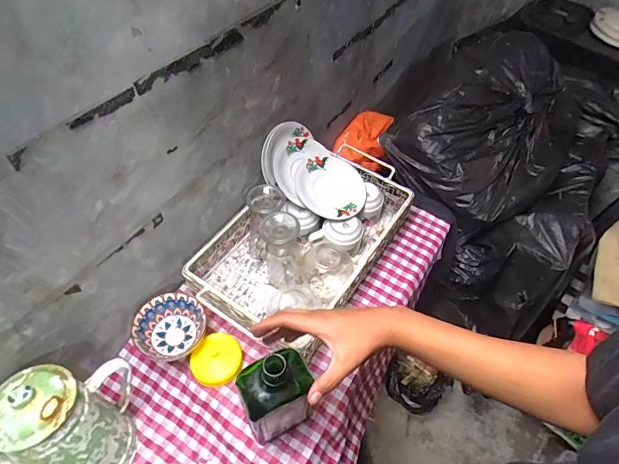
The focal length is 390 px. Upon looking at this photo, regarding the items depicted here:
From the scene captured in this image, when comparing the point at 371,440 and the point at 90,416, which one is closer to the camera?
the point at 90,416

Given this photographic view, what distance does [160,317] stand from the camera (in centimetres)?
68.1

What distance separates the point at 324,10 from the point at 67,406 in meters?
0.714

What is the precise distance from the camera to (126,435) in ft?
1.959

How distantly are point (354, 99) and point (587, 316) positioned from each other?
956 mm

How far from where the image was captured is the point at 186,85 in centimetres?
51.7

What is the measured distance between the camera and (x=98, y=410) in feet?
1.730

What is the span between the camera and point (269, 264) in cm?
77.1

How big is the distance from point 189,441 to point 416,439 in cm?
95.5

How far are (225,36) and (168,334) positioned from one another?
478 millimetres

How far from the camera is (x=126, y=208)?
0.539 meters

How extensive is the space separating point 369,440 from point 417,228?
0.828m

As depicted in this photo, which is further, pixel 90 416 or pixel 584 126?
pixel 584 126

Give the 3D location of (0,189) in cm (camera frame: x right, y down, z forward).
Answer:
(-29.6, -4.1, 38.5)

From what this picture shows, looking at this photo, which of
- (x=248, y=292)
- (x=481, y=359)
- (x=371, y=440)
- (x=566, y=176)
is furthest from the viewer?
(x=371, y=440)

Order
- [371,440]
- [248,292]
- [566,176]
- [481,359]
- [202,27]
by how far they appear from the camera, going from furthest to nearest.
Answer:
[371,440]
[566,176]
[248,292]
[202,27]
[481,359]

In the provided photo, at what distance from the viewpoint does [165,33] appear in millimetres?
451

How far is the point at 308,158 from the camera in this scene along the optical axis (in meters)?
0.792

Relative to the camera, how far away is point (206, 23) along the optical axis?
492 millimetres

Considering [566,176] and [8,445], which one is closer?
[8,445]

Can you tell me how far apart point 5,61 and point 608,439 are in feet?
1.801

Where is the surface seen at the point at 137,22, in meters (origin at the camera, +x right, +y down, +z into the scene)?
(-0.181, -0.221, 0.416)

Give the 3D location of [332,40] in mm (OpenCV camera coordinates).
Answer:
(48, -390, 796)
